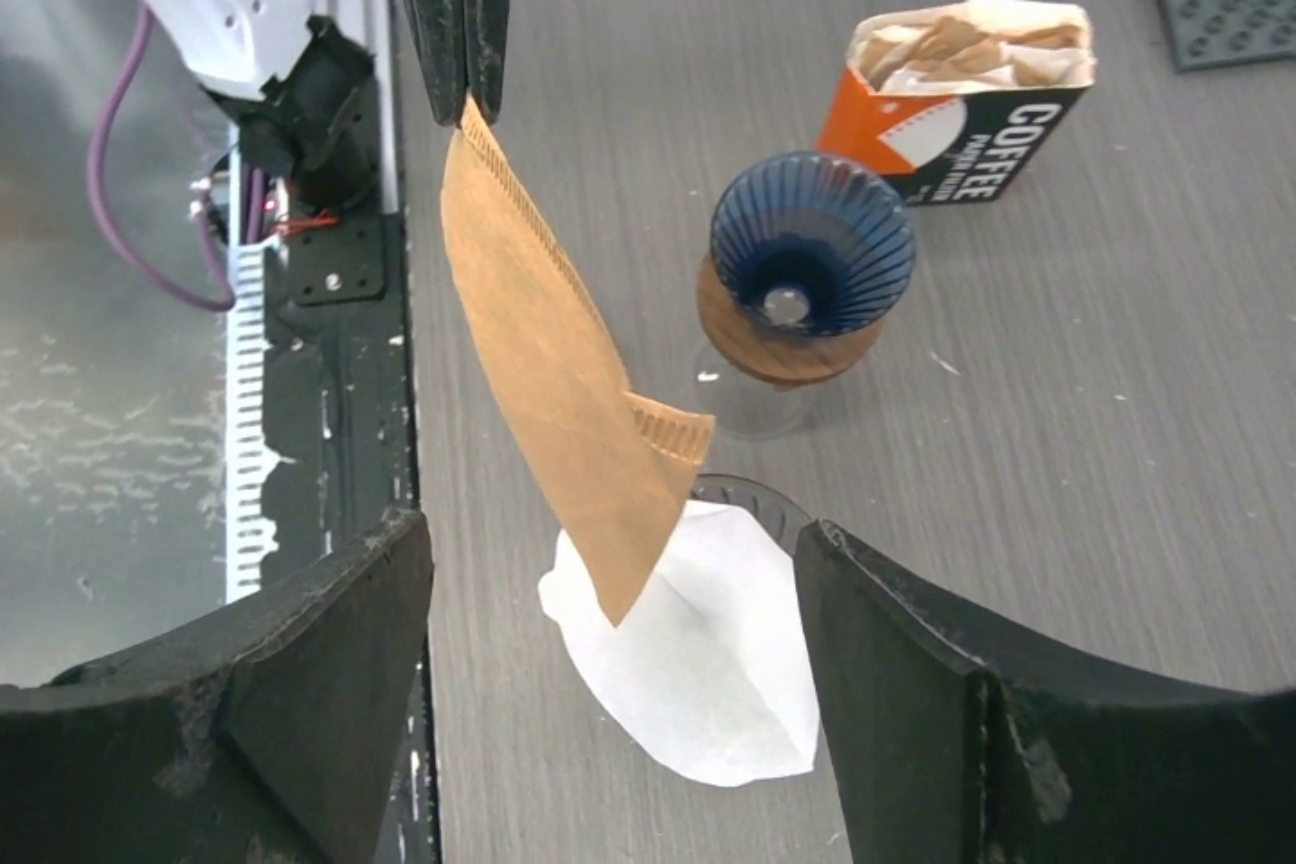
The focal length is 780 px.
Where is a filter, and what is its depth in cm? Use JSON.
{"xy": [809, 220], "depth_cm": 39.5}
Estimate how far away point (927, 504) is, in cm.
52.5
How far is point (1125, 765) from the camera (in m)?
0.053
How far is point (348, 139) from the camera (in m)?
0.534
